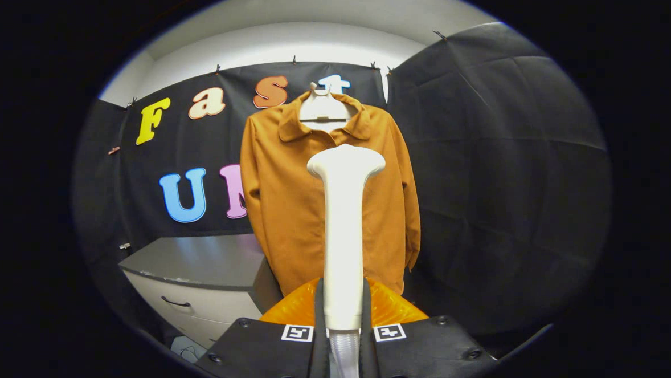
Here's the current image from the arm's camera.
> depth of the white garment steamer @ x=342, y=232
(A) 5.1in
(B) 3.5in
A
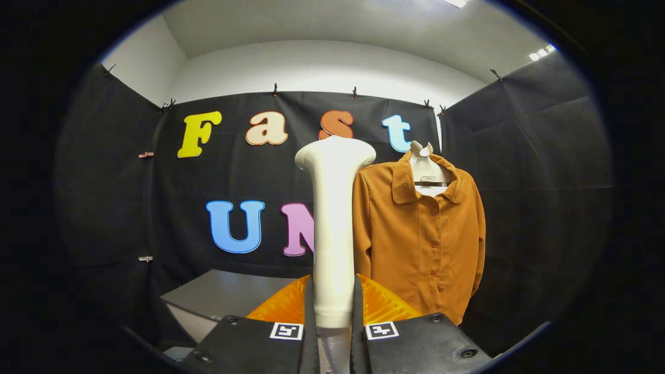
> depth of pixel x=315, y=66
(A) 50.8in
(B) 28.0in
A
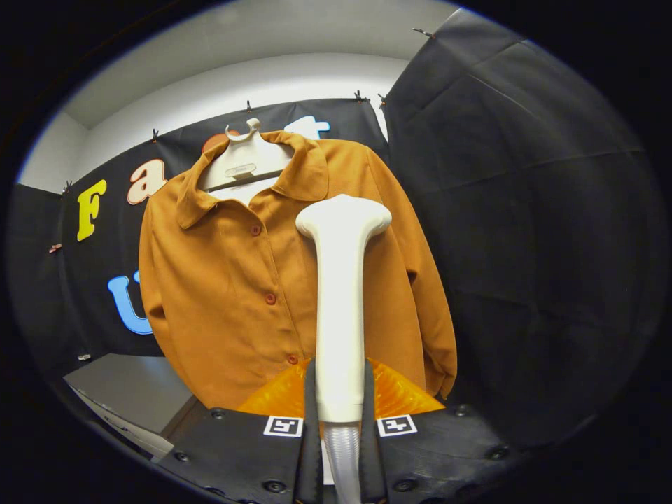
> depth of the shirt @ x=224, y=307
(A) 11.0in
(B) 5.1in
A
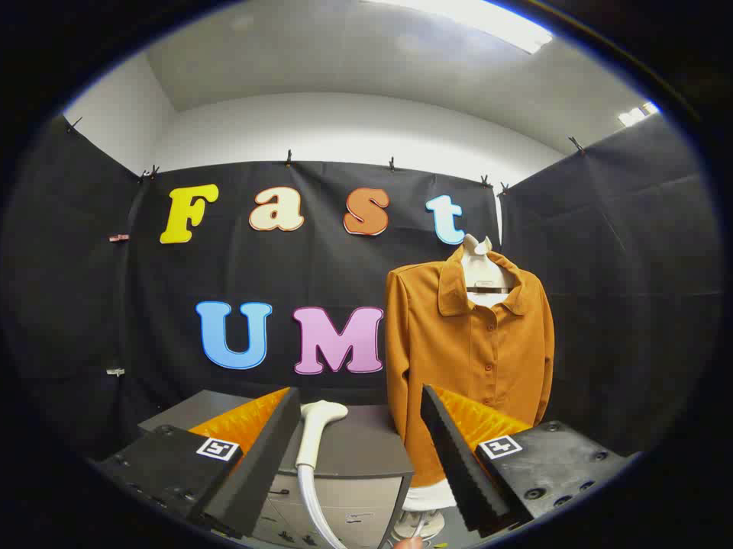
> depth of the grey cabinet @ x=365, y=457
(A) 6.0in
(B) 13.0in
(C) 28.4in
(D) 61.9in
B
